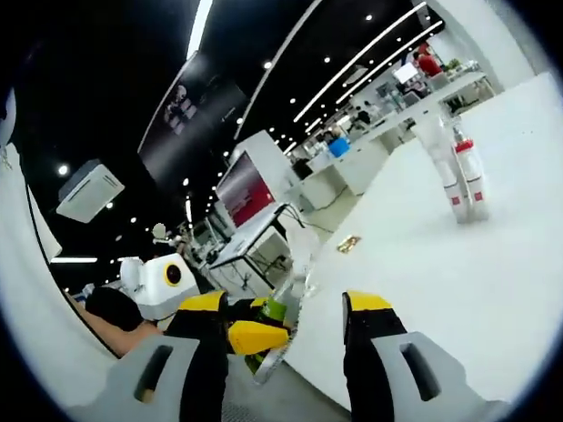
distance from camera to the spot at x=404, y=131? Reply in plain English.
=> The z-distance from the camera to the spot at x=404, y=131 is 389.7 cm.
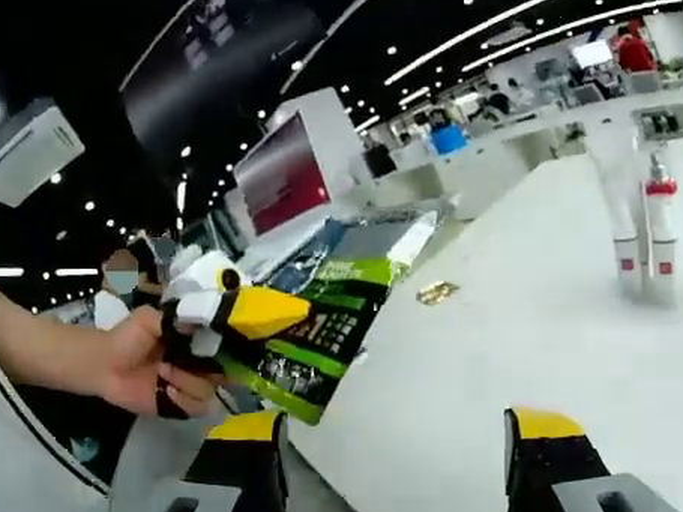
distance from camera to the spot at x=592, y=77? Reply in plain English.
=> The z-distance from the camera to the spot at x=592, y=77 is 267.7 cm.
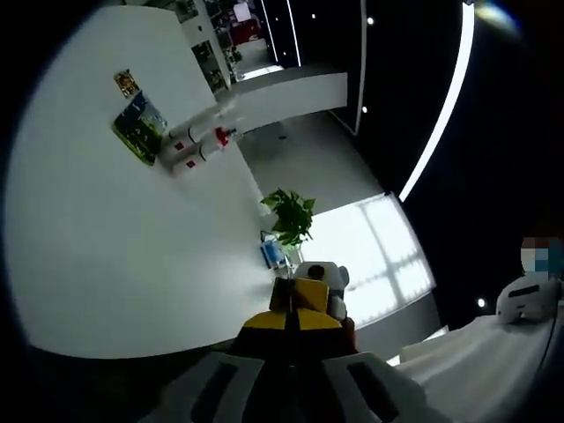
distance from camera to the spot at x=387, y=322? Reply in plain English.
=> The z-distance from the camera to the spot at x=387, y=322 is 199.5 cm.
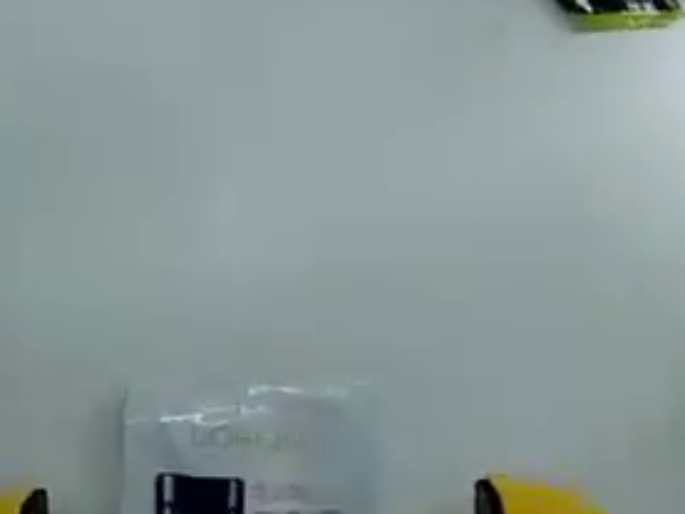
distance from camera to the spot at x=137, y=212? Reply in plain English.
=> The z-distance from the camera to the spot at x=137, y=212 is 13.4 cm.
